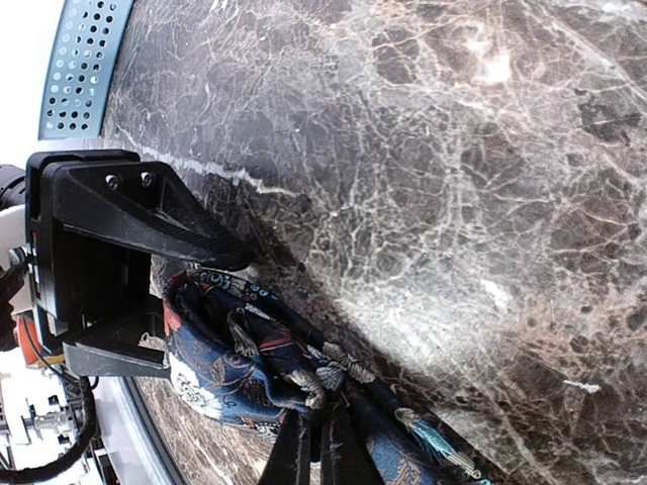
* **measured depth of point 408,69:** 8.1 cm
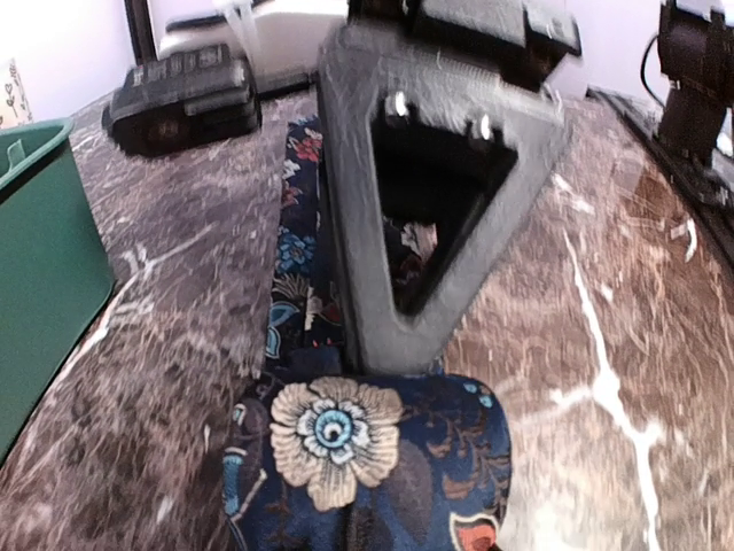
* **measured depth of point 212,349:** 14.8 cm
